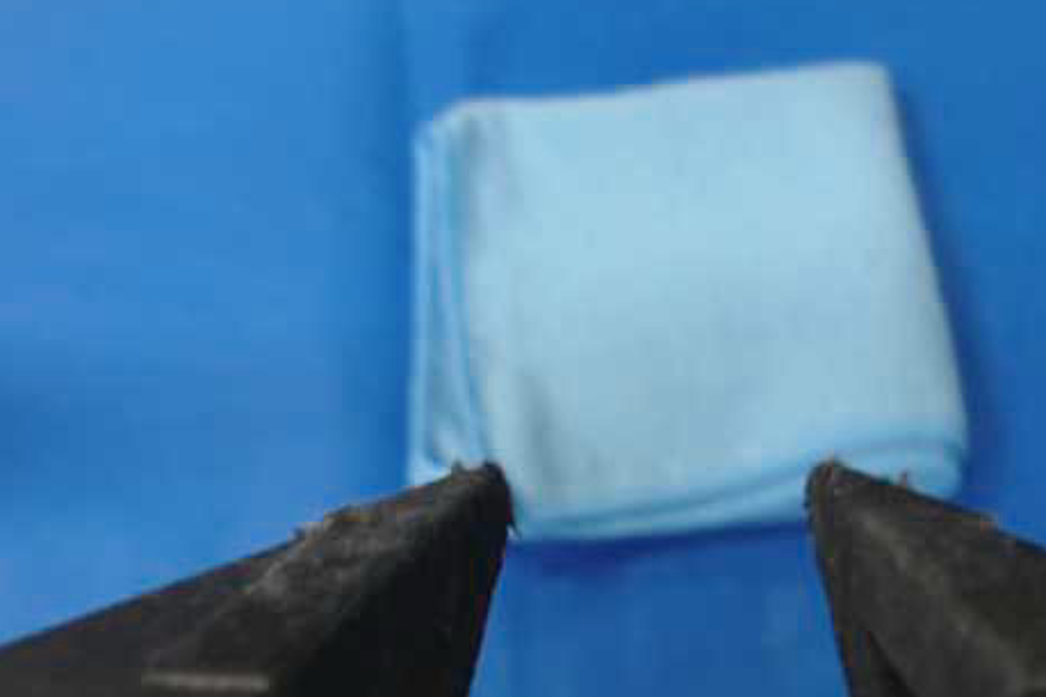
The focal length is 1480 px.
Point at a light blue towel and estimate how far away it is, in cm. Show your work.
Pixel: (689, 297)
Endpoints: (412, 334), (938, 279)
Span in the image = sqrt((938 - 412)^2 + (334 - 279)^2) = 529 px
Real span ≈ 14.9 cm
Distance from the camera = focal length * real span / span in the image = 1480 * 14.9 / 529 = 41.7 cm
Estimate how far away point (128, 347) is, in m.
0.440
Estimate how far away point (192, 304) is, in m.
0.447
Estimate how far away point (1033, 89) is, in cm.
46.4
